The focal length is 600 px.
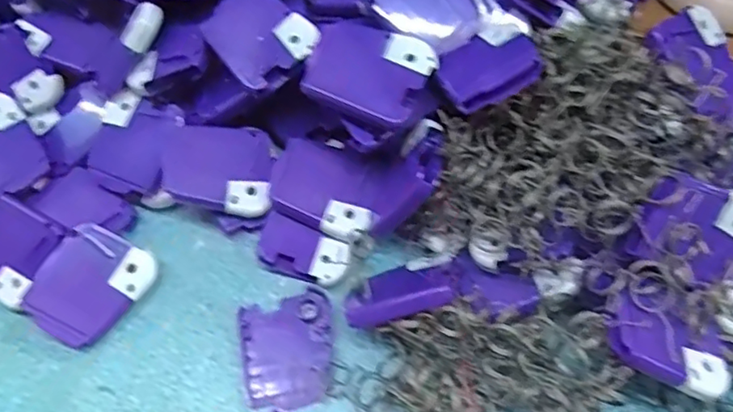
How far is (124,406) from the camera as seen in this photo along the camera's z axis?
318mm

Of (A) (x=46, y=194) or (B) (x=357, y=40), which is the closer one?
(B) (x=357, y=40)

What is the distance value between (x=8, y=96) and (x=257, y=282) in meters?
0.196

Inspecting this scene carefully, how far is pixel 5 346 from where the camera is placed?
0.334 meters

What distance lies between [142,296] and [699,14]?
0.362 metres

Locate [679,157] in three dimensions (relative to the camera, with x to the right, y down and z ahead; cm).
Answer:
(17.2, -2.7, 32.4)

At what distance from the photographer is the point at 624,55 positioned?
0.295m

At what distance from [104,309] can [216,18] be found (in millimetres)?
176

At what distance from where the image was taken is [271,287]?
348 millimetres

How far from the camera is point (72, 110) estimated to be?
1.280 ft

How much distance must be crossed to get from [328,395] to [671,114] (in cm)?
23.4

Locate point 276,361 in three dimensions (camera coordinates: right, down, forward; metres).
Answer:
(-0.049, 0.085, 0.328)

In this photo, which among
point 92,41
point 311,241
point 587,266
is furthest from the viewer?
point 92,41

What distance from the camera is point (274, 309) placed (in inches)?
13.43

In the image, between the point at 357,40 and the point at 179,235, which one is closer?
the point at 357,40

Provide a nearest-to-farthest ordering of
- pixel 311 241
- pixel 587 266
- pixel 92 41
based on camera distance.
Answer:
1. pixel 587 266
2. pixel 311 241
3. pixel 92 41

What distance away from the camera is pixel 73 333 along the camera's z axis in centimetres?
32.5

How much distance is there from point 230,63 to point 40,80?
131mm

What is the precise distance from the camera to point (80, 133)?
378 millimetres

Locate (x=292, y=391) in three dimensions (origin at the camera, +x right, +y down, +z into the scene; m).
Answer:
(-0.040, 0.099, 0.320)

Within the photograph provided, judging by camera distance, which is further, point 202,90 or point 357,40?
point 202,90

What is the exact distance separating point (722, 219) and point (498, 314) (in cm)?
11.9

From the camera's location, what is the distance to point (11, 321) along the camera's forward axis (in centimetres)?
34.0
